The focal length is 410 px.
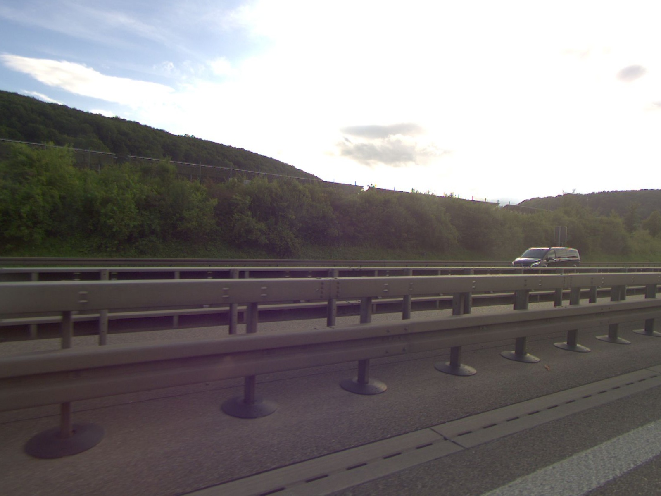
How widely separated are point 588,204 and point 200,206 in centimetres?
6433

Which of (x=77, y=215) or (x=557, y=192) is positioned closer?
(x=77, y=215)

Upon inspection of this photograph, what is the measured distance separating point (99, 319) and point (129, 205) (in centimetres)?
2114

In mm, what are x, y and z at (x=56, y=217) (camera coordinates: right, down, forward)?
(-15100, -1614, 22180)

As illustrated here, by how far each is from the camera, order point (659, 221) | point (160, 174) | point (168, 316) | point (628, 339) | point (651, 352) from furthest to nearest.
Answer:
point (659, 221)
point (160, 174)
point (628, 339)
point (651, 352)
point (168, 316)

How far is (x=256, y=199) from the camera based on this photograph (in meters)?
28.5

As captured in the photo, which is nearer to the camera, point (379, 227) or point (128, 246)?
point (128, 246)

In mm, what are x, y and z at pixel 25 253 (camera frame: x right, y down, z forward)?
(-15388, 292, 20279)

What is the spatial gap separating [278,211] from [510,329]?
25505 millimetres

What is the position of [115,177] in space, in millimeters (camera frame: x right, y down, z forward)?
(-14661, -4634, 27559)

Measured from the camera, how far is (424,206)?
36.7m

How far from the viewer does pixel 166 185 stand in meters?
27.5

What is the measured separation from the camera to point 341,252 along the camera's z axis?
30.4 metres

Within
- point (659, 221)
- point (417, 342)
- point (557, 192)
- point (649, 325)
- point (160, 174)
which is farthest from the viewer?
point (659, 221)

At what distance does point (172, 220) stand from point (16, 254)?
361 inches

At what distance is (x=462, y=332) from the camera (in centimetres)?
447

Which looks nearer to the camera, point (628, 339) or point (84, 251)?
point (628, 339)

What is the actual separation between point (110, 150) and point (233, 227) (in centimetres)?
1232

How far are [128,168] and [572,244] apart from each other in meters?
50.1

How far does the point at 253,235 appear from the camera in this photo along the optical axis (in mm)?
26308

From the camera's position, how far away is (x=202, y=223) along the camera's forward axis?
24.5m

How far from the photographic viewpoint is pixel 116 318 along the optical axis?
166 inches

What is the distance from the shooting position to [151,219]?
77.5ft
